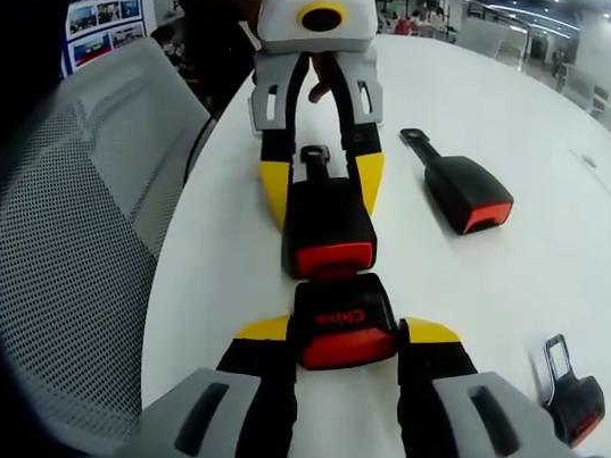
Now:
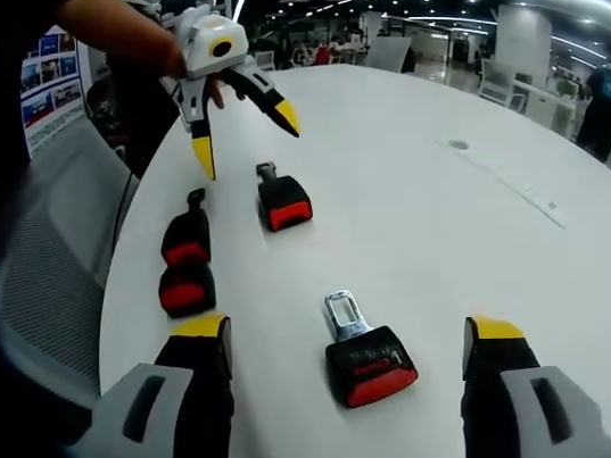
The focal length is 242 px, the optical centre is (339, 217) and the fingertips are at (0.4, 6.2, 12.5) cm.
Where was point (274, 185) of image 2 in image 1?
[461, 169]
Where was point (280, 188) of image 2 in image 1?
[471, 174]
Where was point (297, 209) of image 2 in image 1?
[499, 211]
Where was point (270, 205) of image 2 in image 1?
[467, 197]
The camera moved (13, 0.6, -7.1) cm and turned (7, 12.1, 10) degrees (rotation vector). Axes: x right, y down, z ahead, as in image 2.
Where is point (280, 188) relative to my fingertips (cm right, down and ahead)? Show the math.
In image 1: (471, 174)
Lens distortion: too large to triangulate
Estimated depth ~ 26.9 cm
Right of the camera ~ -6.7 cm
Down from the camera ~ -3.3 cm
From the fingertips = (right, down, depth) - fingertips = (-6.7, -3.3, 26.9) - (0.4, 6.2, 12.5) = (-7.1, -9.5, 14.4) cm
Between the fingers? no
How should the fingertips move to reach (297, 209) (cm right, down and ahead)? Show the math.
In image 1: (499, 211)
Lens distortion: too large to triangulate
Estimated depth ~ 25.2 cm
Right of the camera = (x - centre x) * depth / focal length = (297 - 339) * 25.2 / 242 = -4.4 cm
Down from the camera = (y - centre y) * depth / focal length = (209 - 217) * 25.2 / 242 = -0.8 cm
From the fingertips = (right, down, depth) - fingertips = (-4.4, -0.8, 25.2) - (0.4, 6.2, 12.5) = (-4.8, -7.0, 12.7) cm
Between the fingers? no
